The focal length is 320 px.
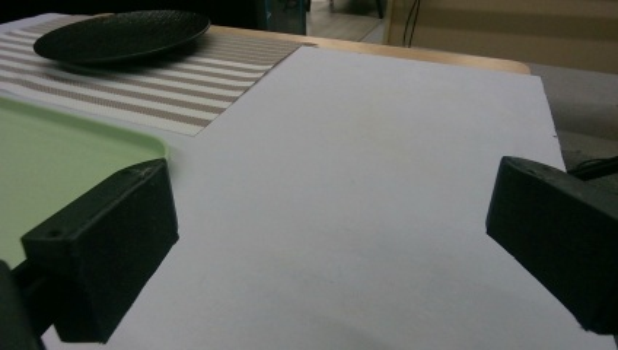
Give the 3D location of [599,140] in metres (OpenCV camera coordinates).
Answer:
(1.340, -0.157, 1.447)

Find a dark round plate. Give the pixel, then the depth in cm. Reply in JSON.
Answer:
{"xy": [120, 34], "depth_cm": 44.1}

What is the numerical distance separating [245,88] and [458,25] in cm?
132.3

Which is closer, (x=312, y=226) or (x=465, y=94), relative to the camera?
(x=312, y=226)

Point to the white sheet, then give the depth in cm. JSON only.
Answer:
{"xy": [379, 146], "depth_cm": 24.4}

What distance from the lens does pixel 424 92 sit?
31.1cm

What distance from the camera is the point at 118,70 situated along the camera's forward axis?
0.37m

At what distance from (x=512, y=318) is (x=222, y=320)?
0.429 ft

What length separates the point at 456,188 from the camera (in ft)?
0.68

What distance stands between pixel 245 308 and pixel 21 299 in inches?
4.38

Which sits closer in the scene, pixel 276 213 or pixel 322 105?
pixel 276 213

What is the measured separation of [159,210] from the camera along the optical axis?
0.08 metres

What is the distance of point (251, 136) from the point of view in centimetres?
25.8

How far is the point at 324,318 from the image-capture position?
14.3 centimetres

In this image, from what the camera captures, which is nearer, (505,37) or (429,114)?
(429,114)

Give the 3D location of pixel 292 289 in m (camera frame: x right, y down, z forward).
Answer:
(-0.008, 0.056, 0.155)

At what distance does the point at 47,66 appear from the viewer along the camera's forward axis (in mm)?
381

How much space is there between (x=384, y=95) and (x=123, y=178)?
271mm

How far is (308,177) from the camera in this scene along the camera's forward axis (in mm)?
218
